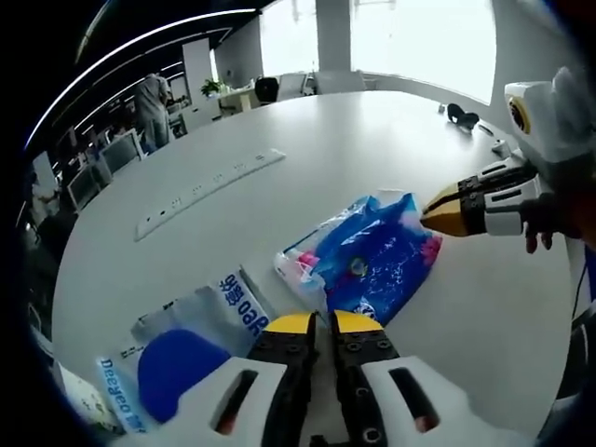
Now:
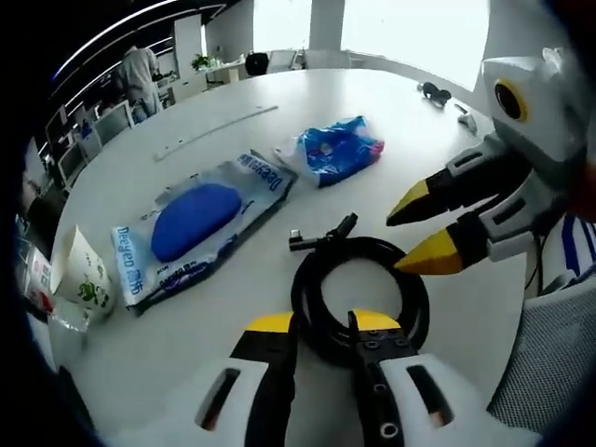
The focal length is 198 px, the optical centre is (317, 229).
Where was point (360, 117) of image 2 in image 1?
[409, 195]
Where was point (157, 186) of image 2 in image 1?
[136, 290]
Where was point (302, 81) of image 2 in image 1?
[314, 108]
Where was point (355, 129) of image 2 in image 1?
[400, 216]
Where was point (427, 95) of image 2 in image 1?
[453, 119]
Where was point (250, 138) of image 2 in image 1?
[244, 222]
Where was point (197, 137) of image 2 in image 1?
[182, 208]
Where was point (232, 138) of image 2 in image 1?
[221, 219]
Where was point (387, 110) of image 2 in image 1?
[423, 151]
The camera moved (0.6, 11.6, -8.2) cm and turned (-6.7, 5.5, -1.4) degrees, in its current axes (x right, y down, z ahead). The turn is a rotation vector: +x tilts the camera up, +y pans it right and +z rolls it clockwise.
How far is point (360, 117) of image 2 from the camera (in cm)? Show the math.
In image 1: (409, 195)
Lens distortion: too large to triangulate
Depth by eye: about 25.7 cm
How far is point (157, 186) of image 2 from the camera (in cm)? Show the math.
In image 1: (136, 290)
Lens distortion: too large to triangulate
Depth by eye: about 21.7 cm
